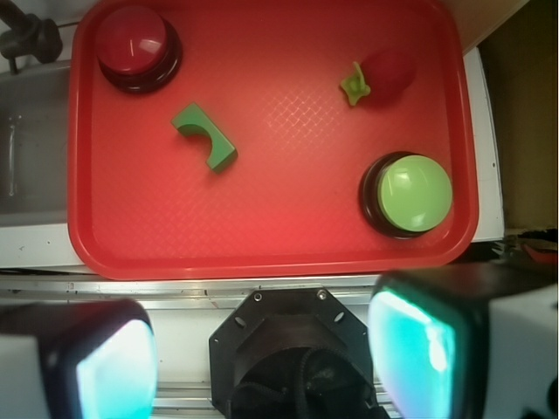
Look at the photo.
So how far is the fruit at (x=384, y=73) from the surface at (x=158, y=104)? [cm] Roughly 23.0 cm.
Estimate the distance between the camera and the fruit at (x=384, y=73). [cm] Roughly 27.3 cm.
Find the depth of the surface at (x=376, y=146). [cm] Roughly 29.9 cm.
What's the range from the camera to the surface at (x=158, y=104)? [cm] Roughly 29.7 cm.
What's the depth to the surface at (x=508, y=223)? [cm] Roughly 30.7 cm.
Could you work out the distance between the surface at (x=350, y=200) and the surface at (x=251, y=216)? [cm] Roughly 10.3 cm.
